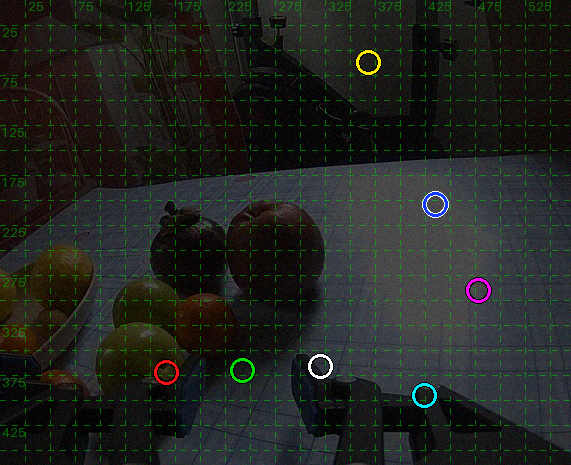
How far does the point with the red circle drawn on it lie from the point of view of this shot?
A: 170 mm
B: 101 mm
A

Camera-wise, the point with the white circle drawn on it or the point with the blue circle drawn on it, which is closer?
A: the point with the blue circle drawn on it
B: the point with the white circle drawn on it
B

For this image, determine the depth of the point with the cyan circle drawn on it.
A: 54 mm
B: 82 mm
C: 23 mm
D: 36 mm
B

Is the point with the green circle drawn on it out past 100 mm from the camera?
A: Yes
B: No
A

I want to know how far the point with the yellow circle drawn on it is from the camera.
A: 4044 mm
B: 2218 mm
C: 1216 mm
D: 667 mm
C

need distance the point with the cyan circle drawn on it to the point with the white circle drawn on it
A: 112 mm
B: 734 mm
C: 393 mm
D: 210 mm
A

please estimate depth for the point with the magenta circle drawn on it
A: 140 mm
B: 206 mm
B

